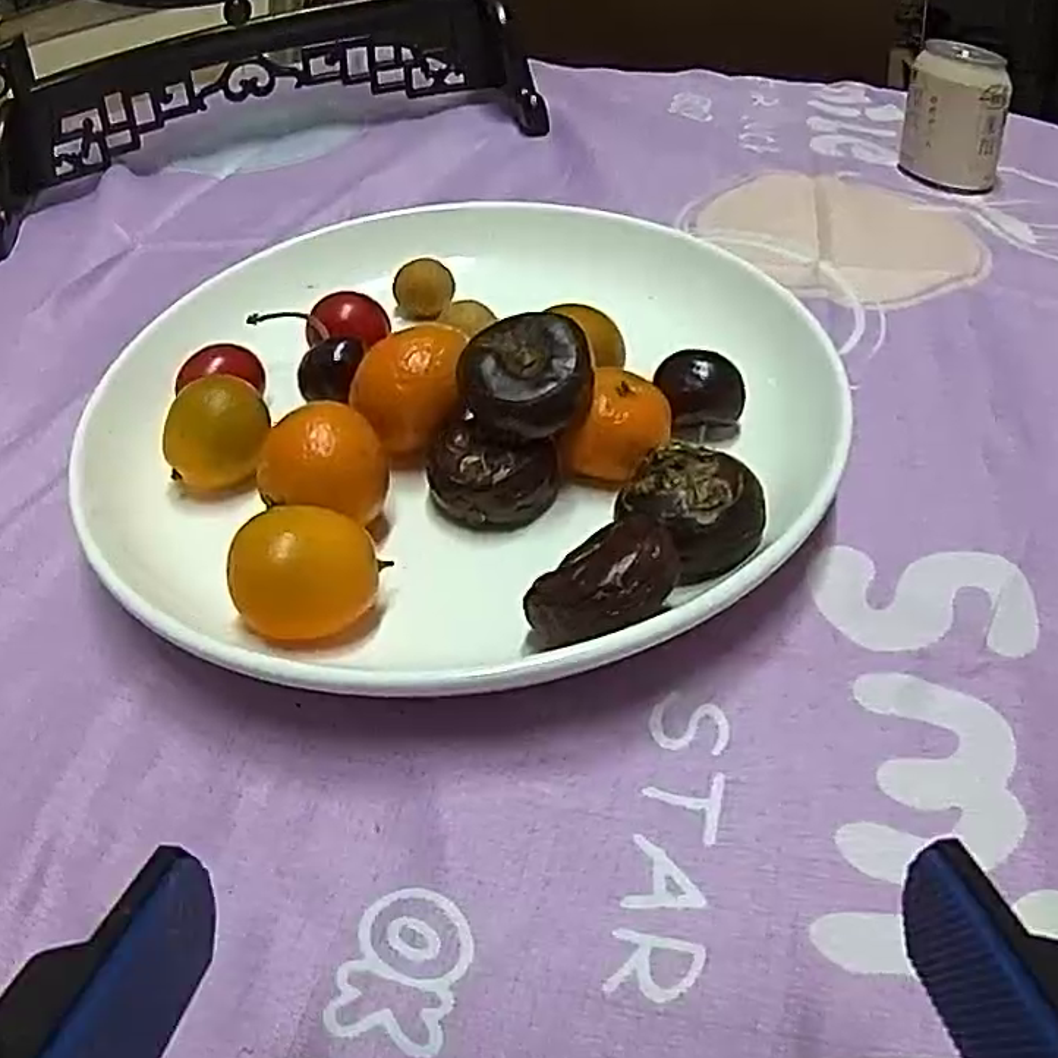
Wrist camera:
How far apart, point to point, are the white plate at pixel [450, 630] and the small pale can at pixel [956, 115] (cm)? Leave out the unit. 44.6
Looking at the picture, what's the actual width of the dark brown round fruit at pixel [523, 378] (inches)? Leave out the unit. 1.5
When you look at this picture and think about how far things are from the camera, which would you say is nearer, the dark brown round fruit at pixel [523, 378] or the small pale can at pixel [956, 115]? dark brown round fruit
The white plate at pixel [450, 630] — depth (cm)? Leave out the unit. 24.5
